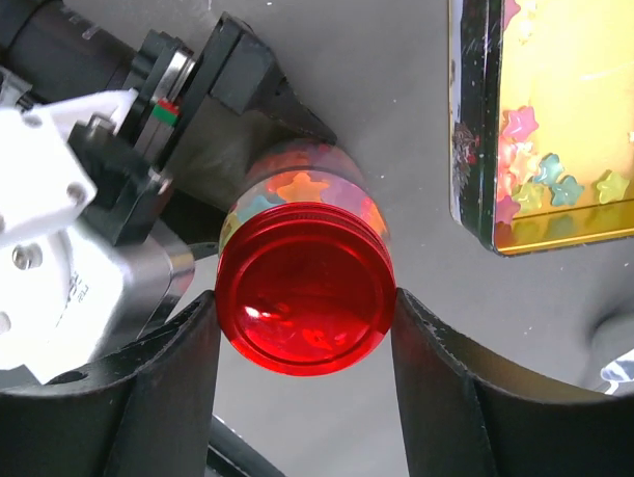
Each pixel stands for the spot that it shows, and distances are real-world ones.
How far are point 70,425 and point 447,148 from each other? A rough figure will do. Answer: 25 cm
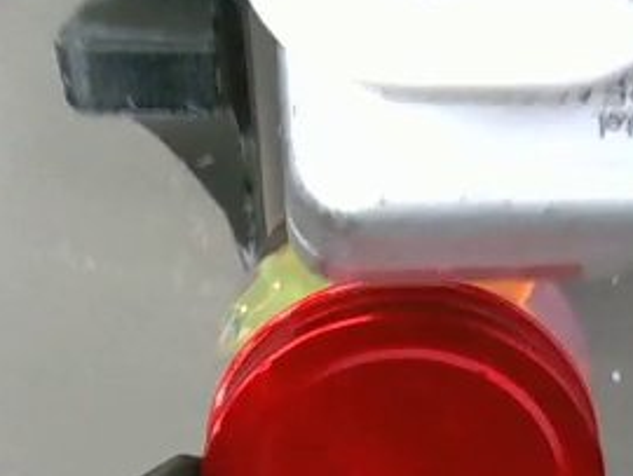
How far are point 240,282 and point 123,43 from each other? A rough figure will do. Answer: 14 cm
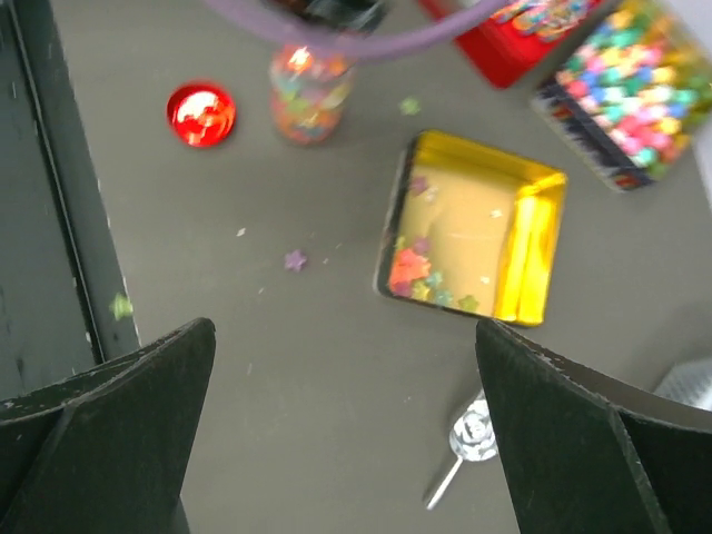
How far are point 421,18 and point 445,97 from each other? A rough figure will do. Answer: 10 cm
